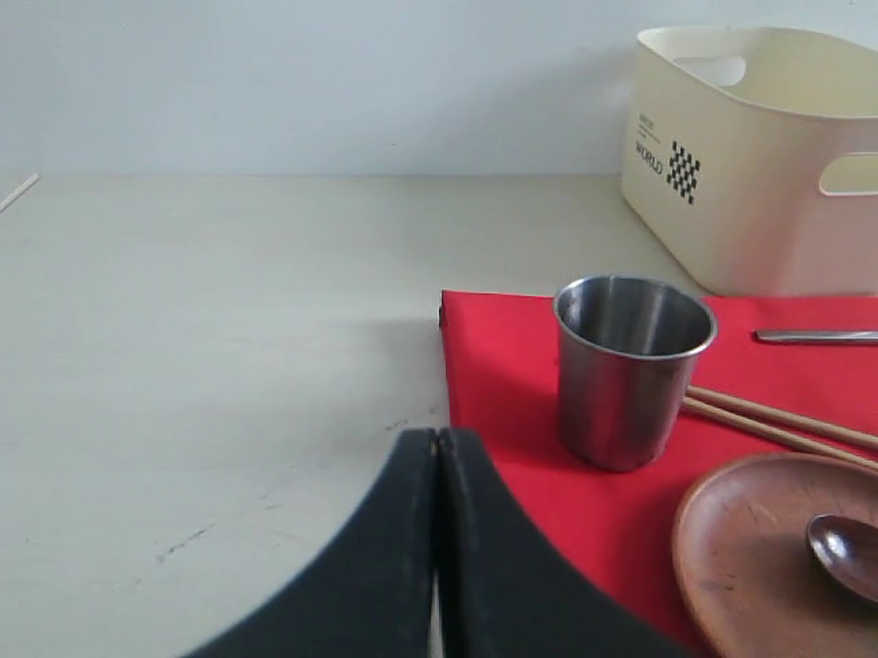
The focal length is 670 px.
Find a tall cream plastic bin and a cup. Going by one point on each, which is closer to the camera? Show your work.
Tall cream plastic bin: at (751, 172), depth ~ 43.2 cm
Cup: at (635, 335), depth ~ 35.7 cm
Depths: 35.7 < 43.2
Closer: cup
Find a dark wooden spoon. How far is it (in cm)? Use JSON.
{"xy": [843, 542], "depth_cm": 29.3}
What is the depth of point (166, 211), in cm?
59.8
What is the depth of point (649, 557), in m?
0.298
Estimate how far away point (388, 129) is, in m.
0.641
